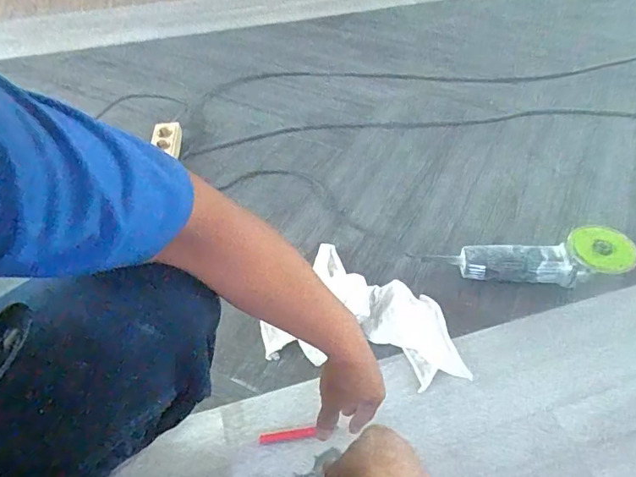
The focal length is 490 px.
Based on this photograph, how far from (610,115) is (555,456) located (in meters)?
0.927

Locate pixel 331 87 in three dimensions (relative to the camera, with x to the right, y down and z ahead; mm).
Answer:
(37, -423, 1375)

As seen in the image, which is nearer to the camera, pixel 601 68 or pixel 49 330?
pixel 49 330

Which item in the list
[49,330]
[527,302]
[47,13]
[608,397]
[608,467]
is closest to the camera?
[49,330]

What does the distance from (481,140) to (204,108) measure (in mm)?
707

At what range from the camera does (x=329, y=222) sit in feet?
3.247

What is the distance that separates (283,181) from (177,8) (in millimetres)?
892

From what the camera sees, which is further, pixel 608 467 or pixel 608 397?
pixel 608 397

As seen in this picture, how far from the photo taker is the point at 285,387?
742 millimetres

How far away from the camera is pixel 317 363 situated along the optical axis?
2.479 feet

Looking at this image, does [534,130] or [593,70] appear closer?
[534,130]

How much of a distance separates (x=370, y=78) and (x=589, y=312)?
868 millimetres

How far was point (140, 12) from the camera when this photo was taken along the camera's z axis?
1.634 meters

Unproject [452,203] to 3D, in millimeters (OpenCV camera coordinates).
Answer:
(286, -74, 1035)

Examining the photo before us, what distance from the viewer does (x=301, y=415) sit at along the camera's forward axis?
71.1 centimetres

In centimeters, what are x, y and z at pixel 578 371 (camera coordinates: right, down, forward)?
(40.1, 20.5, 74.9)

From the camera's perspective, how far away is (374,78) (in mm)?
1390

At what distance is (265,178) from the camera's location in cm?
110.4

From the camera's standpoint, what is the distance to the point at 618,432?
0.684 metres

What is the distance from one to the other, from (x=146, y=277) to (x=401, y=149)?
0.906 metres

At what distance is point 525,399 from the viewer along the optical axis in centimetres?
71.8

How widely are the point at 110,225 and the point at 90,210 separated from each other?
0.72 inches

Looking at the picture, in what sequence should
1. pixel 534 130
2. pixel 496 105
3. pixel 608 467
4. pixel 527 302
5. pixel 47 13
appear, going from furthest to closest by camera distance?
pixel 47 13, pixel 496 105, pixel 534 130, pixel 527 302, pixel 608 467
